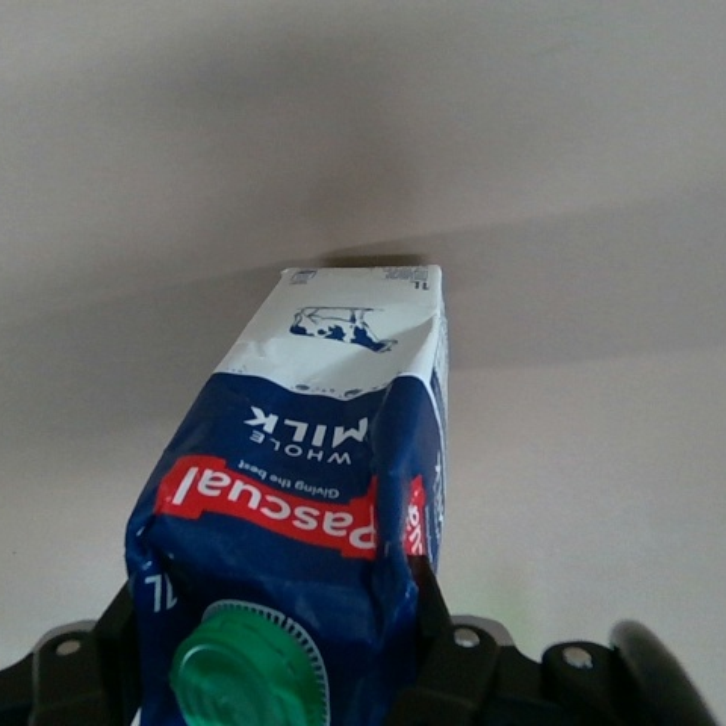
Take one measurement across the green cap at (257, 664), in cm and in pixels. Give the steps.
Real size ≈ 2.8 cm
Edge pixels: (173, 664), (321, 664)
Apparent size = 321 - 173 = 148 px
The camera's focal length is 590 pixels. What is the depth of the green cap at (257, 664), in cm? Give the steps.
Distance = focal length * real size / apparent size = 590 * 2.8 / 148 = 11.2 cm
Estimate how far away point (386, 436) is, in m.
0.139
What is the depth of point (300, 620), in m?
0.112
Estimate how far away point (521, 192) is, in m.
0.267
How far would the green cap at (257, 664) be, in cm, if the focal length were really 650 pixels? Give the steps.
Distance = focal length * real size / apparent size = 650 * 2.8 / 148 = 12.3 cm
